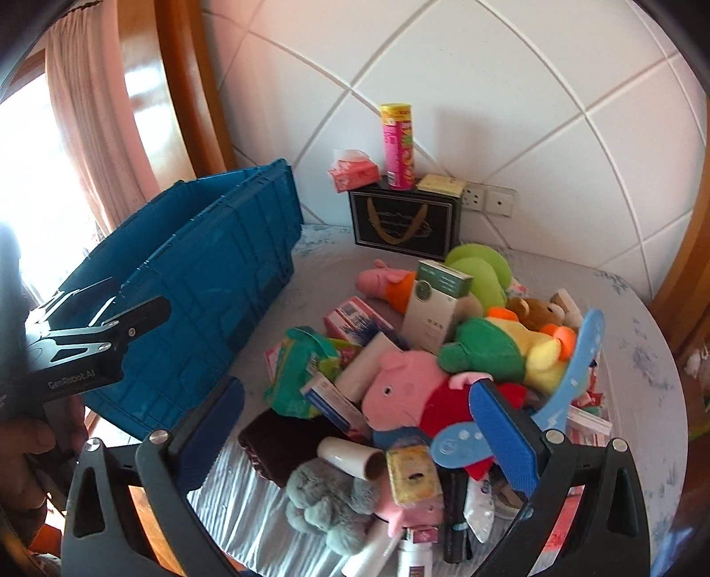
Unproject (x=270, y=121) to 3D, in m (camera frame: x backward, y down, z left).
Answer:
(-0.694, -0.563, 0.264)

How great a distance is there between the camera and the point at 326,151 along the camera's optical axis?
72.0 cm

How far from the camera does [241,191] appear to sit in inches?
16.91

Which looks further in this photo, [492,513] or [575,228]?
[575,228]

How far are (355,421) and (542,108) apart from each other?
75.9 centimetres

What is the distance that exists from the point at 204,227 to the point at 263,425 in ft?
1.053

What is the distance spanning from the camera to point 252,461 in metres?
0.359

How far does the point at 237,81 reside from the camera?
0.603m

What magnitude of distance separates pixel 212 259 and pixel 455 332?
381 mm

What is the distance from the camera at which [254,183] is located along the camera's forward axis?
454 mm

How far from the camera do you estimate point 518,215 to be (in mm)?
620

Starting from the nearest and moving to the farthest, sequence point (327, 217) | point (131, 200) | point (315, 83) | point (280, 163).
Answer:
1. point (280, 163)
2. point (315, 83)
3. point (327, 217)
4. point (131, 200)

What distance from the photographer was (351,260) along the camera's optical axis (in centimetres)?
73.2

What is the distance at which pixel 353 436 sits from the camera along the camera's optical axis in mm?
366

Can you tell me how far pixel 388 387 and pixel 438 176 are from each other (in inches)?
21.79

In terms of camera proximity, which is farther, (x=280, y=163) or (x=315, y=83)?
(x=315, y=83)

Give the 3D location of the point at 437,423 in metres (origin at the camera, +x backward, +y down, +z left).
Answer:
(-0.269, 0.136, -0.092)
